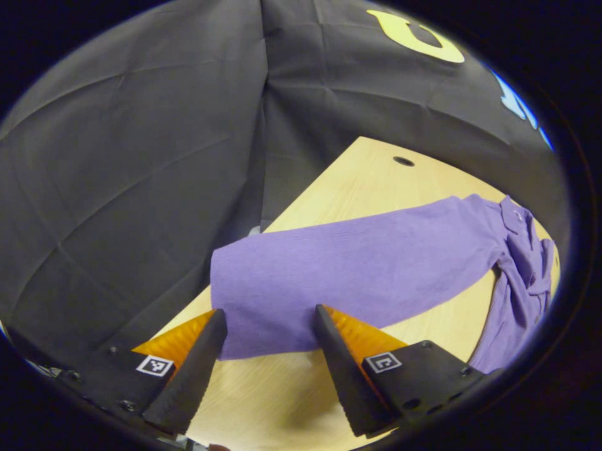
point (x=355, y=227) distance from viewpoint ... 0.215 metres
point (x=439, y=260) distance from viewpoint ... 0.180 metres
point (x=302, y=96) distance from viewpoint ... 0.654 metres
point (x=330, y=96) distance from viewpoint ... 0.600 metres
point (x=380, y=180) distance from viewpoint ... 0.319 metres
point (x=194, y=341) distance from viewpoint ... 0.079 metres
